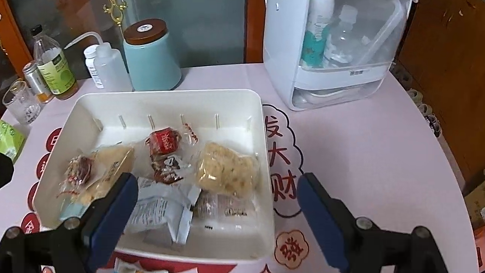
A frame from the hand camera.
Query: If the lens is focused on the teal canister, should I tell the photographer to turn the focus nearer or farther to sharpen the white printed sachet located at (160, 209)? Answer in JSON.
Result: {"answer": "nearer"}
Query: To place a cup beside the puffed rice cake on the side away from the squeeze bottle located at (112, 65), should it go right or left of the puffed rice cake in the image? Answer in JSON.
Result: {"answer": "right"}
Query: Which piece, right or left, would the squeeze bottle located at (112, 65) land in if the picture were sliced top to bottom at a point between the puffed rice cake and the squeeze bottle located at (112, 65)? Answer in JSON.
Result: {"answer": "left"}
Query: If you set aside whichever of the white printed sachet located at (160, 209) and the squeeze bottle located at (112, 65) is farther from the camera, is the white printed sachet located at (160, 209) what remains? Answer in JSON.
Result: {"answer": "yes"}
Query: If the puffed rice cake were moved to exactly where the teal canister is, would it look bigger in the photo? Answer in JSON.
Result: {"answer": "no"}
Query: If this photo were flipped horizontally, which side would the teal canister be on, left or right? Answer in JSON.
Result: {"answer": "right"}
